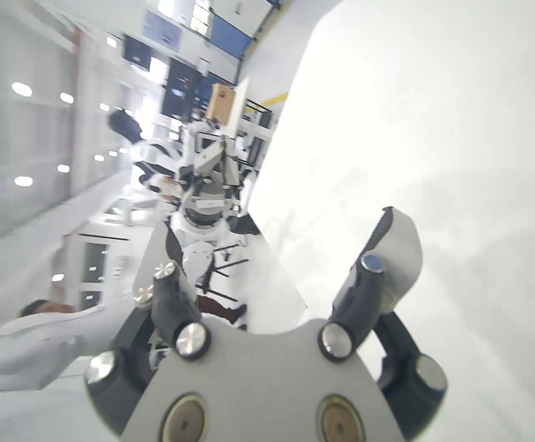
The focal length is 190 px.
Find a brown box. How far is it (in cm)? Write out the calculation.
Pixel: (222, 98)
Edges: (216, 119), (224, 86)
Apparent span = sqrt((224 - 216)^2 + (119 - 86)^2) = 34 px
Physical span: about 29.3 cm
Depth = focal length * physical span / apparent span = 190 * 29.3 / 34 = 163.7 cm
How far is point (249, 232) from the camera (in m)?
1.994
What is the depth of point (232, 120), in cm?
161.6
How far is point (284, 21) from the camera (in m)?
2.660
